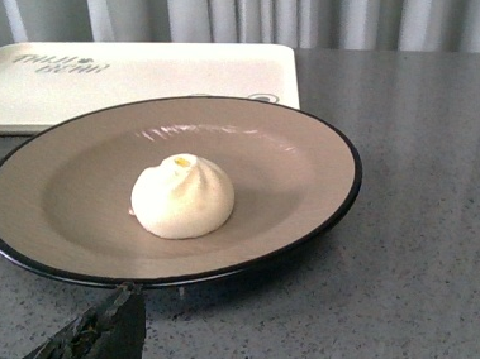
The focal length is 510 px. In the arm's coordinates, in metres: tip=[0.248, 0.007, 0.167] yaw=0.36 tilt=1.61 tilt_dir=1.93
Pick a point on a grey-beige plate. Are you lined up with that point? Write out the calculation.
Grey-beige plate: at (52, 211)
Where the gripper would land if lowered vertically: below the image
Offset right in the image ≈ -0.152 m
Offset up in the image ≈ 0.168 m
Image right, in the arm's axes = (cos(yaw), sin(yaw)) = (cos(0.36), sin(0.36)) = (0.936, 0.352)
Image up, in the arm's axes = (-sin(yaw), cos(yaw)) = (-0.352, 0.936)
Move = offset right × image right + offset up × image up = -0.152 × (0.936, 0.352) + 0.168 × (-0.352, 0.936) = (-0.201, 0.104) m
Target = tip + move = (0.248, 0.007) + (-0.201, 0.104) = (0.047, 0.111) m
Distance to move = √((-0.201)² + 0.104²) = 0.226 m
Lined up (within 0.02 m)? 0.226 ≥ 0.02, so no
